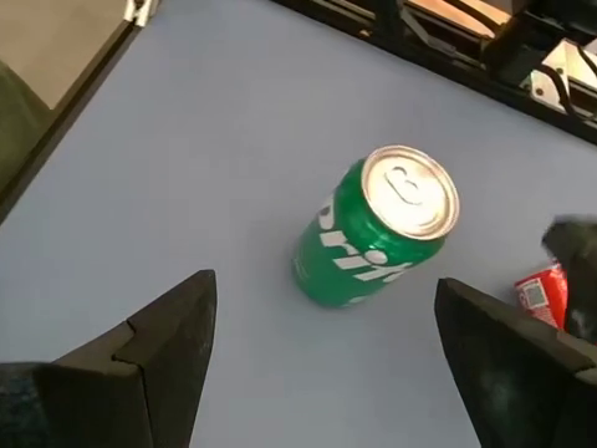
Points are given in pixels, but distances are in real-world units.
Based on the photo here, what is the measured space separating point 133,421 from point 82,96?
12.60 inches

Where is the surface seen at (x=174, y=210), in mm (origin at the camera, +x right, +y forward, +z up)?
(-92, 296, 10)

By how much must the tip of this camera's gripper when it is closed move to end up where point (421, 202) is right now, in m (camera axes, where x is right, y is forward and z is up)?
(0.055, 0.099, 0.030)

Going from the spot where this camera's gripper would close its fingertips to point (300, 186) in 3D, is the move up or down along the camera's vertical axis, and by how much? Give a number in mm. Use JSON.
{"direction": "up", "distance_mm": 50}

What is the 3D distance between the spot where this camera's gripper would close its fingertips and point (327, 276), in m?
0.14

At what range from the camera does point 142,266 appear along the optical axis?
273mm

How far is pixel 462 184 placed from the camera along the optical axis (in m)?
0.39

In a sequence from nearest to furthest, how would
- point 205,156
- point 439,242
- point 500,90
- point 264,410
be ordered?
point 439,242
point 264,410
point 205,156
point 500,90

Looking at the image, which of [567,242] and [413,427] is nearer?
[567,242]

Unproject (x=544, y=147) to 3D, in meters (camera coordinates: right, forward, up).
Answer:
(0.273, 0.447, 0.085)

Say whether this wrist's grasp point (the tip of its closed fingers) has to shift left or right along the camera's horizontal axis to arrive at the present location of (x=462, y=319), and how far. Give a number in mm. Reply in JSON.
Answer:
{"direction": "right", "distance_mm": 28}

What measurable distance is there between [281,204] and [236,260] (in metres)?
0.06

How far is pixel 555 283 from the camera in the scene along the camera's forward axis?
0.32 meters

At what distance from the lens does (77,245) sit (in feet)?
0.87

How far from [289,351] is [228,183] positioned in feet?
0.45

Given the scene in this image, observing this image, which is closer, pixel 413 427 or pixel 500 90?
pixel 413 427

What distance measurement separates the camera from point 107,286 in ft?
0.86

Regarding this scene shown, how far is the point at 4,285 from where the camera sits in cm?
24.4

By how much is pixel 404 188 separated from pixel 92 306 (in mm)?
205

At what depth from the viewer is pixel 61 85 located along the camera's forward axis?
1201mm

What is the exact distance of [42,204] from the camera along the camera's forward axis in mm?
271

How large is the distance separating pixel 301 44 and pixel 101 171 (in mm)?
236

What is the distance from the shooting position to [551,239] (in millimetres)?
220

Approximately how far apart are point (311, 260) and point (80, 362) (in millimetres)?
205

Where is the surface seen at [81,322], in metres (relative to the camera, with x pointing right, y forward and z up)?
(-0.136, 0.247, -0.062)

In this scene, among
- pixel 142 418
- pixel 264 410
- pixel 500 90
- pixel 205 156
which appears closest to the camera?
pixel 142 418

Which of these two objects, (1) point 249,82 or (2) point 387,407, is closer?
(2) point 387,407
